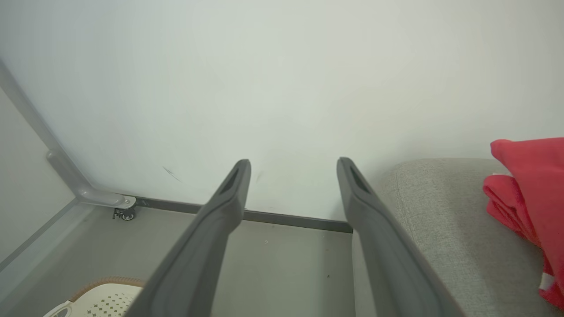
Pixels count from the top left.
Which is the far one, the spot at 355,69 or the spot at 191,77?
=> spot at 191,77
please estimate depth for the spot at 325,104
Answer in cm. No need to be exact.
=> 39
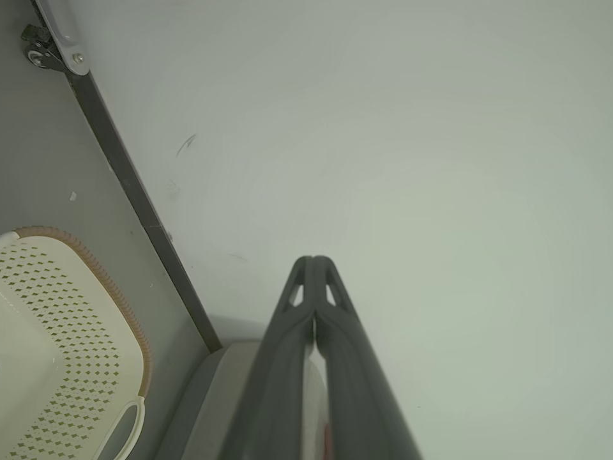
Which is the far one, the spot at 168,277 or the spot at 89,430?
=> spot at 168,277
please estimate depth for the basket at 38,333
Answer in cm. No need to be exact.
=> 45
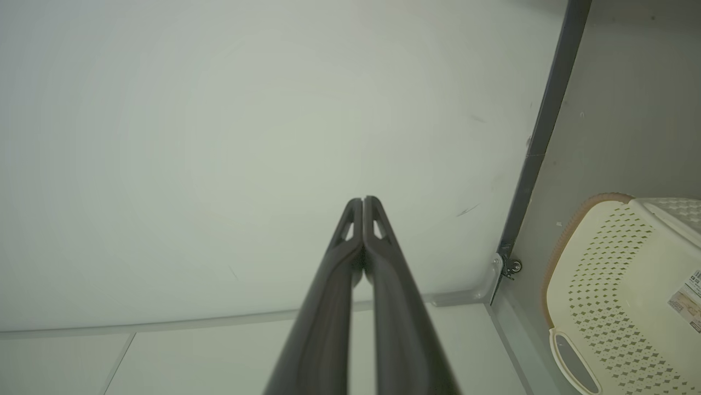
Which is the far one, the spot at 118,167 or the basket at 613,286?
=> spot at 118,167
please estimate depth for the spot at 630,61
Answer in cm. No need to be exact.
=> 40
